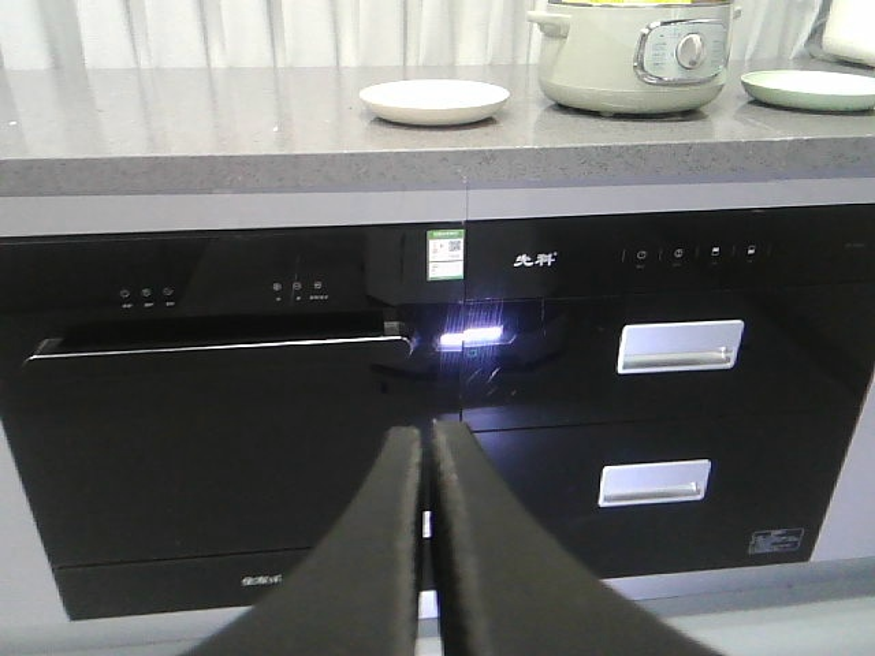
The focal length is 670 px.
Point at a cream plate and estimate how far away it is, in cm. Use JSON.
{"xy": [424, 110], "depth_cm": 80.6}
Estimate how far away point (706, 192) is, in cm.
80.1
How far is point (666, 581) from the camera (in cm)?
111.6
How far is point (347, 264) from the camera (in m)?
0.805
